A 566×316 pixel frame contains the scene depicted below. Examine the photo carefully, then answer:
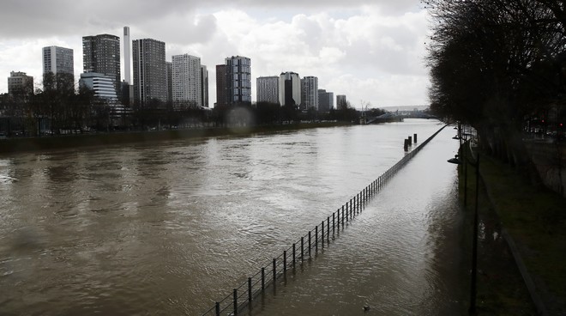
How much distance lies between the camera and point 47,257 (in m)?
17.1

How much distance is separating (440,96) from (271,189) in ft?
84.5

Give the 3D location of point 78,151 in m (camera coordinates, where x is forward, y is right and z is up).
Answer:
(67.62, -28.74, 0.90)

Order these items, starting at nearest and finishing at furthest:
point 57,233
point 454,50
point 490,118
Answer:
point 57,233
point 454,50
point 490,118

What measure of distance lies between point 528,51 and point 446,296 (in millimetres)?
17559

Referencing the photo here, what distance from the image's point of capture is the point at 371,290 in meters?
13.4

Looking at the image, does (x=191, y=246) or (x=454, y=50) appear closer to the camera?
(x=191, y=246)

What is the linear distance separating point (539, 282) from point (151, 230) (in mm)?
14889

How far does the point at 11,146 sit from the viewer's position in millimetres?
64750

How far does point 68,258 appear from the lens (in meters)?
16.9

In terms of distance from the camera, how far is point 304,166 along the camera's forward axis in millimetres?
45875

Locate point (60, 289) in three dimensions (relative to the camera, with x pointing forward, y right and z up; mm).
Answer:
(13992, -6471, -3828)

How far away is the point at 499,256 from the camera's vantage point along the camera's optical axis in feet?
52.5

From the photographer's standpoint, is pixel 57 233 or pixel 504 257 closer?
pixel 504 257

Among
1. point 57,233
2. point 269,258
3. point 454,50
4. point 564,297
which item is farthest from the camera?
point 454,50

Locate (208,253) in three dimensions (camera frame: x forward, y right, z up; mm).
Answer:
(17375, -2678, -3453)

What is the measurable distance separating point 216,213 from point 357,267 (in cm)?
1069

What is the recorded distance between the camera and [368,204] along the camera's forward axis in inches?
1015

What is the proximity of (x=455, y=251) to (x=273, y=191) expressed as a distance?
50.6 feet

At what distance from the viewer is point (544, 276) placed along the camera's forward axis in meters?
12.7

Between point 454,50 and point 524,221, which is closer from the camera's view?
point 524,221

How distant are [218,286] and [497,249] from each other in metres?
9.79

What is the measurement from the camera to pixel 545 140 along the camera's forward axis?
2072 inches
